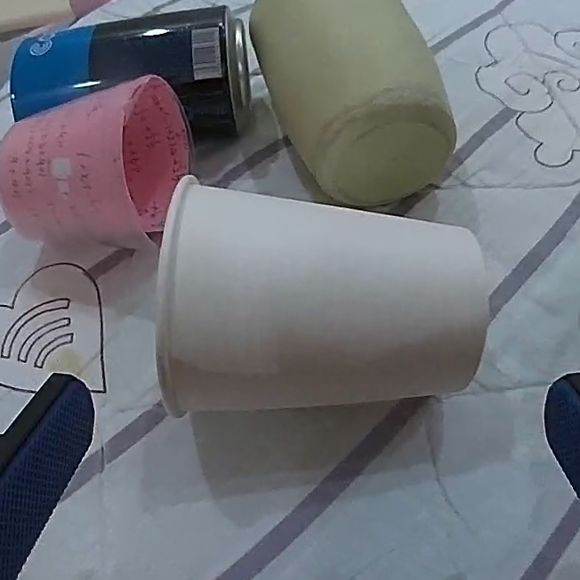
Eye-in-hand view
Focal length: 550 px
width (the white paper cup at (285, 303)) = 5.6 centimetres
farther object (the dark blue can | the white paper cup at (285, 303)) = the dark blue can
